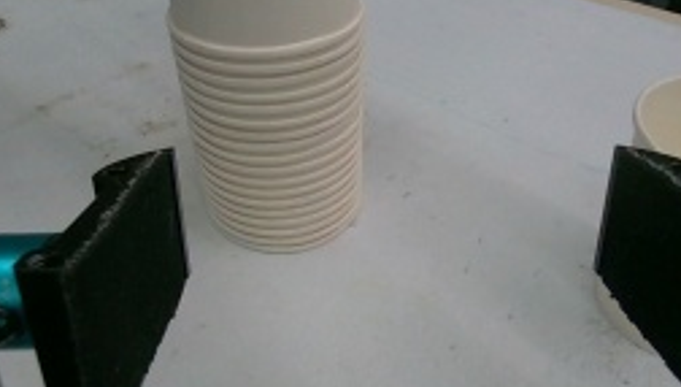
For point (574,31) and point (309,136), whose distance to the camera is larger? point (574,31)
For point (112,328) and point (320,220), whose distance to the camera is larger? point (320,220)
For point (63,71) and point (412,366), whose distance to the camera is larger? point (63,71)
Depth estimate for point (587,323), please. Give it in millimeters. Digits only. 220
Distance, point (587,323) to point (112,328), in millimeters? Digits only. 192
Determine the distance from point (412,366) to point (63,71). Give it in millimeters. Digits only. 302
